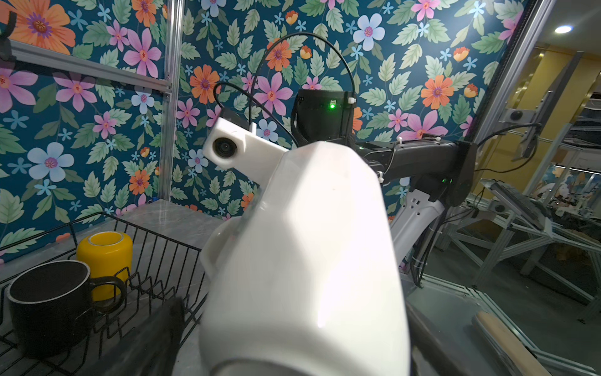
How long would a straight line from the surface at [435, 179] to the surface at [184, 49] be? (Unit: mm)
Approx. 847 millimeters.
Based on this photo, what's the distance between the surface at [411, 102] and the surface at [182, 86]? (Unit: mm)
Approx. 781 millimeters.
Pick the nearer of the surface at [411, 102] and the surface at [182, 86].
The surface at [411, 102].
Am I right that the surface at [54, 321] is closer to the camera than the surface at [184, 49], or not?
Yes.
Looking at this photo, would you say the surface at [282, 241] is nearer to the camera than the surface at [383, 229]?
Yes.
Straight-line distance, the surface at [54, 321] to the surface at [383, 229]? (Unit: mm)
Approx. 436 millimeters.
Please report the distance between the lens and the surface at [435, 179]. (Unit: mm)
Approx. 408 millimeters.
